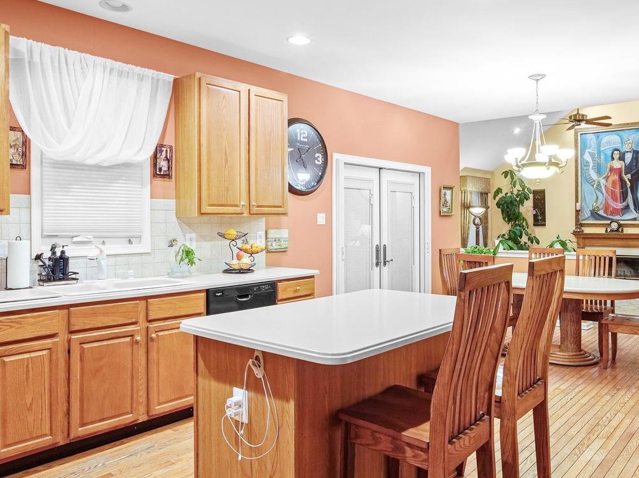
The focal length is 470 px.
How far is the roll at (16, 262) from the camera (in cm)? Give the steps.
Endpoints: (18, 236), (18, 288)
Physical size ≈ 31.9 cm
Size in the image = 288 − 236 = 52 px
Distance = focal length × physical size ÷ size in the image = 470 × 31.9 ÷ 52 = 288.3 cm
